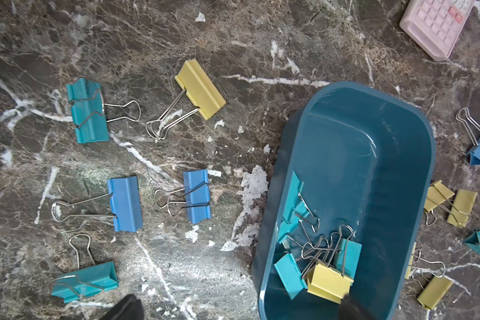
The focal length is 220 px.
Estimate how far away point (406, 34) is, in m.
0.285
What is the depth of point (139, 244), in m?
0.237
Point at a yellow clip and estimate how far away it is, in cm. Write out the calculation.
Position in the image: (328, 282)
Opposite edges: (322, 297), (335, 270)
Size in pixels = sqrt((335 - 322)^2 + (297 - 270)^2) = 30 px
Actual size ≈ 3.8 cm
Depth = focal length * actual size / size in pixels = 220 * 3.8 / 30 = 27.9 cm
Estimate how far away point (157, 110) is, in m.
0.227
